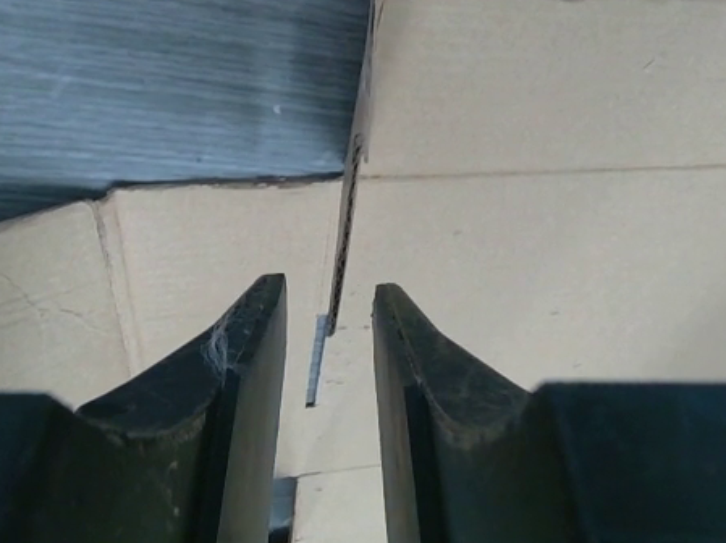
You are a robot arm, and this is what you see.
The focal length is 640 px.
measured fingertip distance to the cardboard at pixel (599, 180) - 104 millimeters
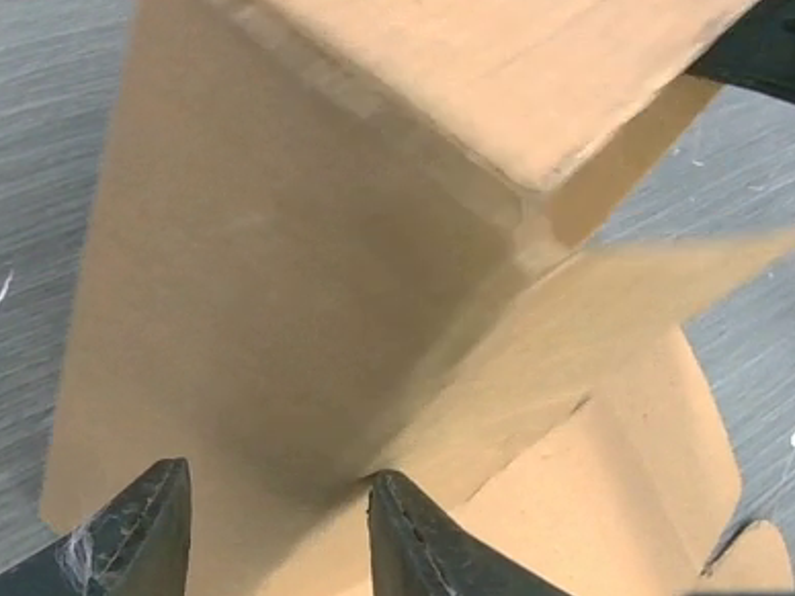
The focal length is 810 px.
measured fingertip distance to the paper box at pixel (394, 97) - 74 millimeters
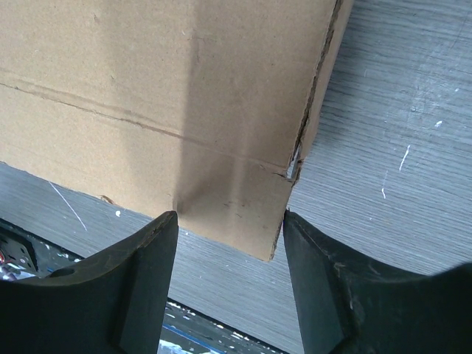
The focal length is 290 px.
measured fingertip distance to the cardboard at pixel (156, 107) - 63 millimeters
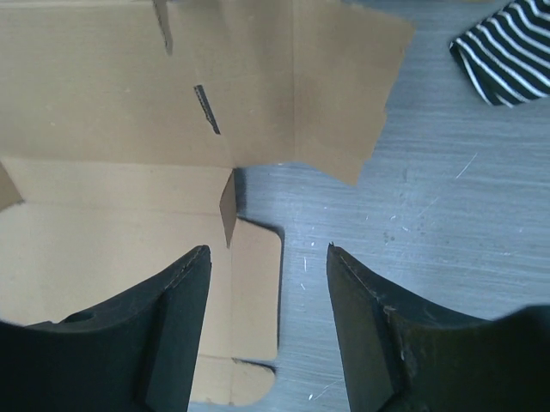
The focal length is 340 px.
measured fingertip distance to the striped black-and-white cloth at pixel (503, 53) - 279 millimeters
